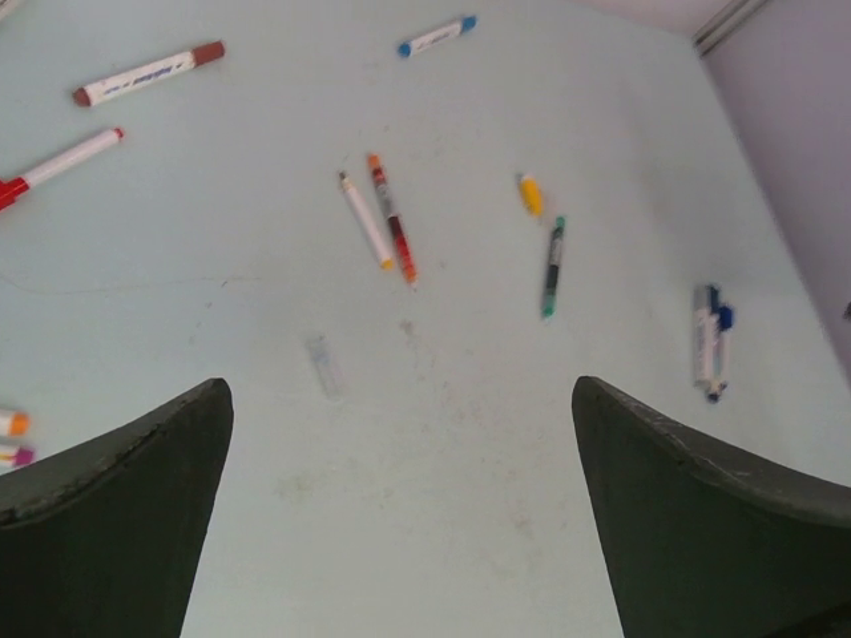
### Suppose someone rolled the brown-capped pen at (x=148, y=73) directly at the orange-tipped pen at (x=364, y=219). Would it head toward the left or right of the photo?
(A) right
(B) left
(A)

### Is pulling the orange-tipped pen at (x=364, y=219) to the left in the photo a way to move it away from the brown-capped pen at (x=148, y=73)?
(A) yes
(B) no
(B)

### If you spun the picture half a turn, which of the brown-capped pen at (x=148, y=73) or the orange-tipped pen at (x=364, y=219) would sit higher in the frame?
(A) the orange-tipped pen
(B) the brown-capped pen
(A)

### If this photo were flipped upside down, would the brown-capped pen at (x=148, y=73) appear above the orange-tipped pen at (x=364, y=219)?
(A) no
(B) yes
(A)

